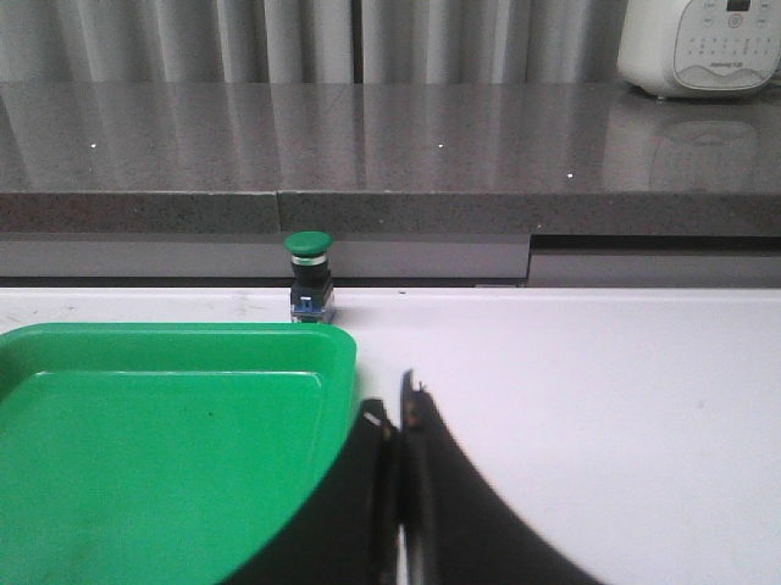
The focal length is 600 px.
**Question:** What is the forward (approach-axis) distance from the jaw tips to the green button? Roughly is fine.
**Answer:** 357mm.

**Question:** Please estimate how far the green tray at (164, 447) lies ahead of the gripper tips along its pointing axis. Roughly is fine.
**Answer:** 213mm.

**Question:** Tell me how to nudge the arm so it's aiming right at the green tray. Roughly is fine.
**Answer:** 142mm left, 158mm down.

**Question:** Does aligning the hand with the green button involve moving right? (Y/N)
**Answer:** N.

